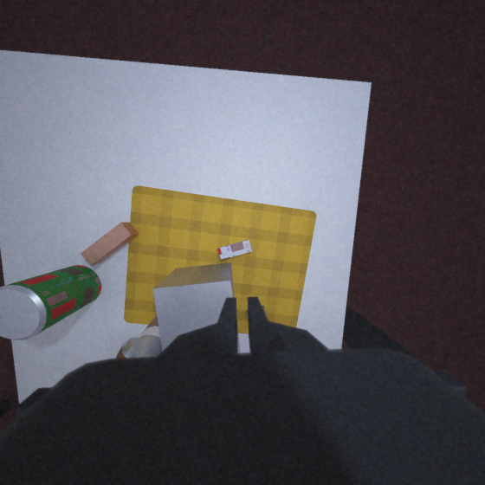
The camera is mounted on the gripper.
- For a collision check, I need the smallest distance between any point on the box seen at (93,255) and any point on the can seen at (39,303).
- 2.0 cm
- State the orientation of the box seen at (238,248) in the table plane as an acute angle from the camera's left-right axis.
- 15°
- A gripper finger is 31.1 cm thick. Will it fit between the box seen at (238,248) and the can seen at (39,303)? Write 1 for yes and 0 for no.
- 0
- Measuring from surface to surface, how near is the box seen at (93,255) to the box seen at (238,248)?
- 14.2 cm
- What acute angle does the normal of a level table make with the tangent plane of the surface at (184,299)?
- 90°
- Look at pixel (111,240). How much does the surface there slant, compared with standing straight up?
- 90°
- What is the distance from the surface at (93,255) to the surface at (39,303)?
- 9.3 cm
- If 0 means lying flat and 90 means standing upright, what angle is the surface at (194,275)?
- 90°
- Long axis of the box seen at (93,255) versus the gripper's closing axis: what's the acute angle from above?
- 35°
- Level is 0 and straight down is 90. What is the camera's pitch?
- 82°
